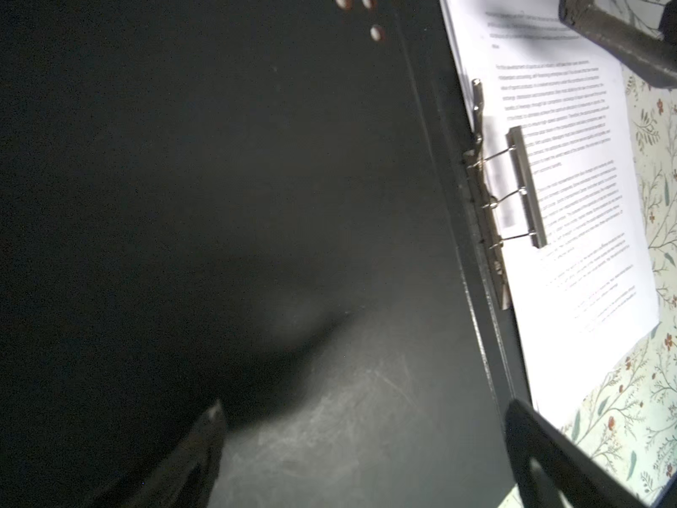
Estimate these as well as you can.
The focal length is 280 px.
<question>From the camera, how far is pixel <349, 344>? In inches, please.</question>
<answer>Approx. 5.4 inches.</answer>
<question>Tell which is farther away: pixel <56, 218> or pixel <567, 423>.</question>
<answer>Pixel <567, 423>.</answer>
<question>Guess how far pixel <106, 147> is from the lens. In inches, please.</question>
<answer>Approx. 4.1 inches.</answer>
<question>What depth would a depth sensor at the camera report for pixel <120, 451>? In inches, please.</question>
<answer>Approx. 4.1 inches.</answer>
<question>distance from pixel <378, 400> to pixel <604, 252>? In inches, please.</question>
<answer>Approx. 9.6 inches.</answer>
